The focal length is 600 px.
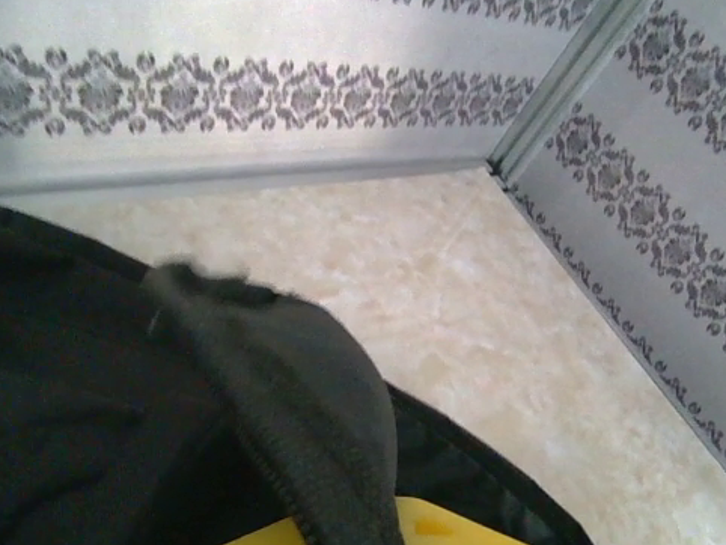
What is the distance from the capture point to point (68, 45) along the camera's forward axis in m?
0.40

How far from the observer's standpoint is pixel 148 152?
503 millimetres

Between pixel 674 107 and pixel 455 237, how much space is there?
0.28 m

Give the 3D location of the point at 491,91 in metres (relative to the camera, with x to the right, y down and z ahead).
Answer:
(0.148, -0.207, 0.687)

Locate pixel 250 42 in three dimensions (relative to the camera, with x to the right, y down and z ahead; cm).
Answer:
(-8.7, -17.9, 47.5)

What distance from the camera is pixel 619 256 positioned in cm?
71.0

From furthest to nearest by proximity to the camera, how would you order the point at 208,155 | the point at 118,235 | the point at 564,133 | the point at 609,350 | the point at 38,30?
the point at 564,133 → the point at 609,350 → the point at 208,155 → the point at 118,235 → the point at 38,30

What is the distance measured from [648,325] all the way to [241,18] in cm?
55.4

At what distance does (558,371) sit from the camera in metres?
0.55

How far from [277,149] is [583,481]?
0.41 metres

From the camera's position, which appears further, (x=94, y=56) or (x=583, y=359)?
(x=583, y=359)

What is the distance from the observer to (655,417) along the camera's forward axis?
0.57 meters

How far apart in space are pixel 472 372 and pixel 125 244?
0.982 feet

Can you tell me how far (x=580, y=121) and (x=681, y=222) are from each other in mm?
172

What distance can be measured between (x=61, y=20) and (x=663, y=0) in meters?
0.57

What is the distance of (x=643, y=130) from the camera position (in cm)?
66.5

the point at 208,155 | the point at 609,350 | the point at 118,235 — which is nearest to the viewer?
the point at 118,235

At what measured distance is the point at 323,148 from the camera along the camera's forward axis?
614 millimetres

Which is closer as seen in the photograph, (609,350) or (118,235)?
(118,235)

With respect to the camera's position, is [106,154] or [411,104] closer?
[106,154]

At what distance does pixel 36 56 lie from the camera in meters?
0.40

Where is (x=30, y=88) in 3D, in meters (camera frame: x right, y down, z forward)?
(-0.224, -0.124, 0.411)

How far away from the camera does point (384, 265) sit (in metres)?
0.55
